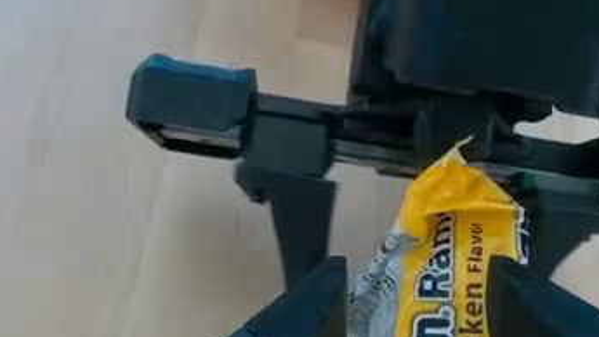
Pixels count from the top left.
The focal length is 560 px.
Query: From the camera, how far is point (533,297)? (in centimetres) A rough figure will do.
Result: Roughly 8 centimetres
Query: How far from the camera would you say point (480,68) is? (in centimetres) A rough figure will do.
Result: Roughly 13 centimetres
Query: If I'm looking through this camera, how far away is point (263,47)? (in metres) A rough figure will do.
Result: Roughly 0.29 metres
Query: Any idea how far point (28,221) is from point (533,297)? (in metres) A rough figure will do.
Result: Roughly 0.21 metres
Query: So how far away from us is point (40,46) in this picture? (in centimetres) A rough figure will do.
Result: Roughly 27 centimetres
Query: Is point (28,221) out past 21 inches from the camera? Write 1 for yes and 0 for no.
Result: 0
